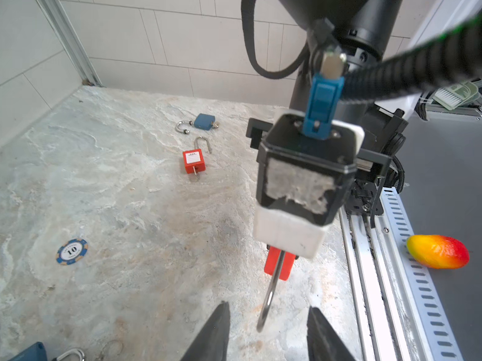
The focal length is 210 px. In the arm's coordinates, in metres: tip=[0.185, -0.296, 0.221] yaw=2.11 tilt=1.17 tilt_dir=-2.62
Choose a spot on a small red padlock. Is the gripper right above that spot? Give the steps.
Small red padlock: pixel (194, 163)
Going straight down, the gripper lands at: (258, 358)
Error right in the image ~ -0.138 m
Error up in the image ~ 0.297 m
Image right, in the arm's axes = (cos(yaw), sin(yaw)) = (cos(2.11), sin(2.11)) = (-0.513, 0.858)
Image up, in the arm's axes = (-sin(yaw), cos(yaw)) = (-0.858, -0.513)
Move = error right * image right + error up * image up = -0.138 * (-0.513, 0.858) + 0.297 * (-0.858, -0.513) = (-0.184, -0.271) m
New position = tip + move = (0.185, -0.296) + (-0.184, -0.271) = (0.001, -0.567) m
Length of the move = sqrt((-0.184)**2 + (-0.271)**2) = 0.328 m
Lined up (within 0.02 m)? 0.328 >= 0.02, so no
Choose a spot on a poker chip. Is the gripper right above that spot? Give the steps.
Poker chip: pixel (72, 251)
Going straight down, the gripper lands at: (258, 358)
Error right in the image ~ -0.292 m
Error up in the image ~ 0.124 m
Image right, in the arm's axes = (cos(yaw), sin(yaw)) = (cos(2.11), sin(2.11)) = (-0.513, 0.858)
Image up, in the arm's axes = (-sin(yaw), cos(yaw)) = (-0.858, -0.513)
Move = error right * image right + error up * image up = -0.292 * (-0.513, 0.858) + 0.124 * (-0.858, -0.513) = (0.043, -0.314) m
New position = tip + move = (0.185, -0.296) + (0.043, -0.314) = (0.228, -0.610) m
Length of the move = sqrt(0.043**2 + (-0.314)**2) = 0.317 m
Lined up (within 0.02 m)? 0.317 >= 0.02, so no
